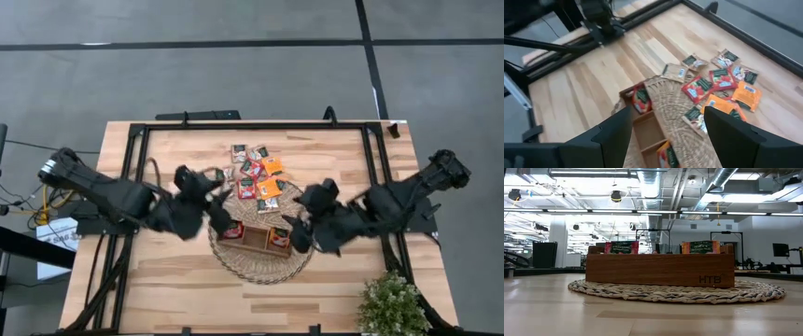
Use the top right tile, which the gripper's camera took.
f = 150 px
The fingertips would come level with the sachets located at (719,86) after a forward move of 0.318 metres.
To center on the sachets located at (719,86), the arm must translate right.
